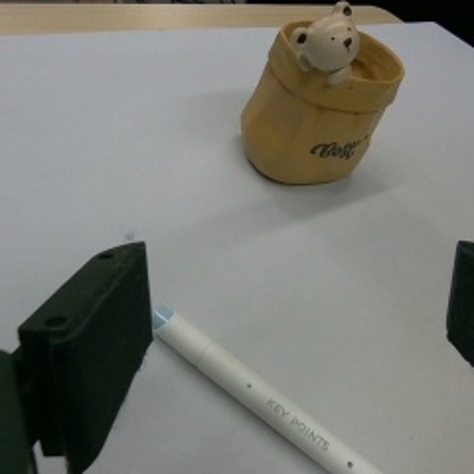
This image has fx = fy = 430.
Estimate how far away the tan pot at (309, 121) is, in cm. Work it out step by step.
Real span ≈ 7.4 cm
Opposite edges: (259, 79), (372, 130)
Apparent span = √((372 − 259)² + (130 − 79)²) = 124 px
Distance = focal length × real span ÷ apparent span = 430 × 7.4 ÷ 124 = 25.7 cm
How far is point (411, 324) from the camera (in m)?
0.225
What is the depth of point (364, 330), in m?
0.215
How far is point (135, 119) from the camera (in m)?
0.282
